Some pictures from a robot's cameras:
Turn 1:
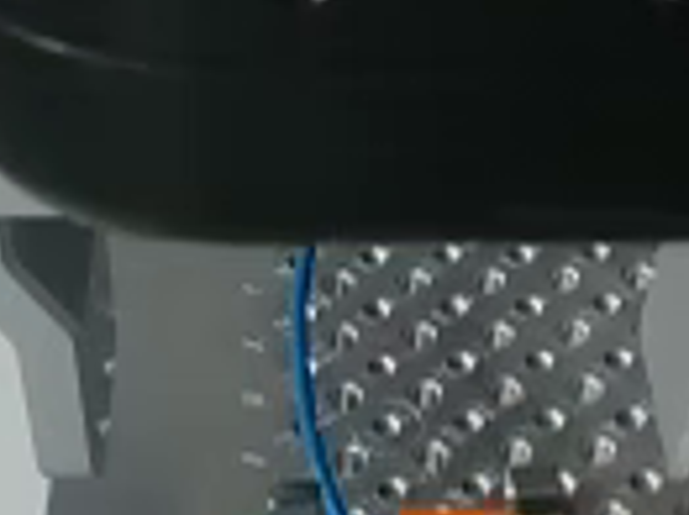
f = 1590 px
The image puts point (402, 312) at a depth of 17 in.
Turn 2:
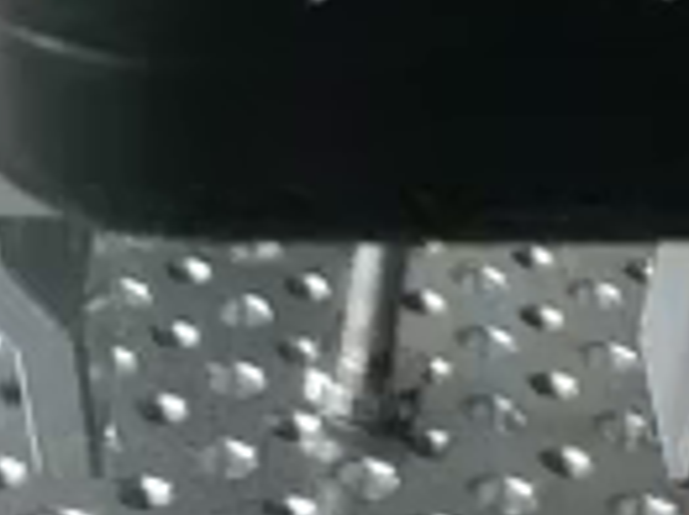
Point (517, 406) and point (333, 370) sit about 1 in from each other.
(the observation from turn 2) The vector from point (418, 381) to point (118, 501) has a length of 2 in.
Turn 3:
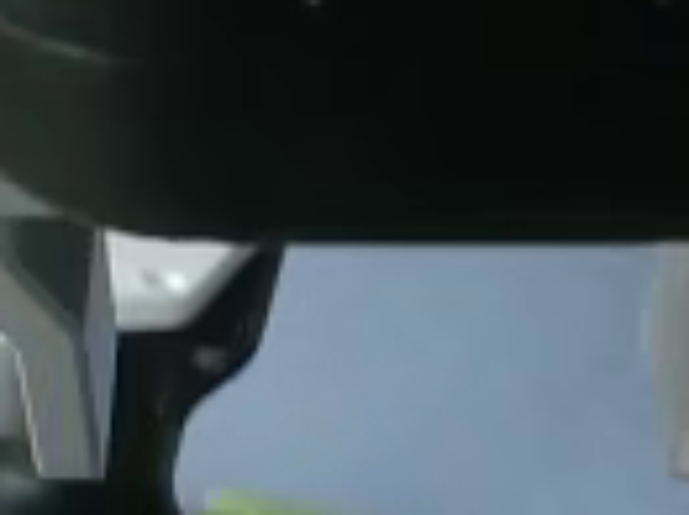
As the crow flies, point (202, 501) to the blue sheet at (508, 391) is 10 in.
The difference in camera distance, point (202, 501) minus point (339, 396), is -7 in.
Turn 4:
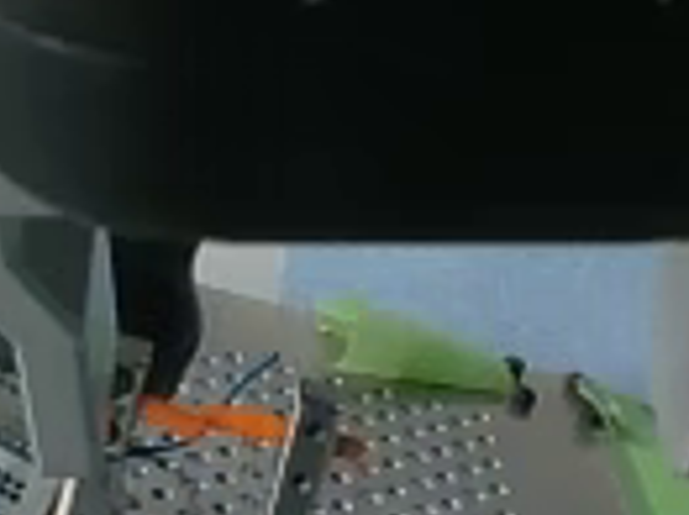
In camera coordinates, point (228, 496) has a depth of 20 in.
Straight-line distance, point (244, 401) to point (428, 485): 3 in.
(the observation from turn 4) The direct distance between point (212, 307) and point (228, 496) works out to 6 in.
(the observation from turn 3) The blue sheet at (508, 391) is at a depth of 35 in.
